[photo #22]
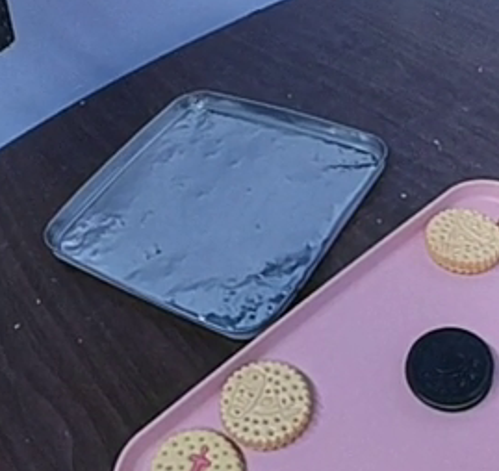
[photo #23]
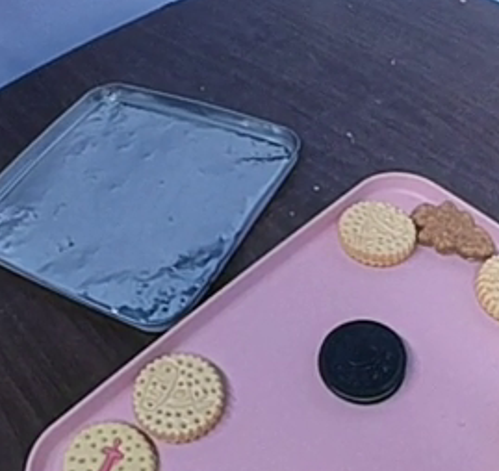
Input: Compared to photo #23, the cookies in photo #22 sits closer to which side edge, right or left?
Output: right
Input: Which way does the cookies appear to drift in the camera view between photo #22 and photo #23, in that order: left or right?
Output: left
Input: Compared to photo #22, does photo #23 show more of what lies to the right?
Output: yes
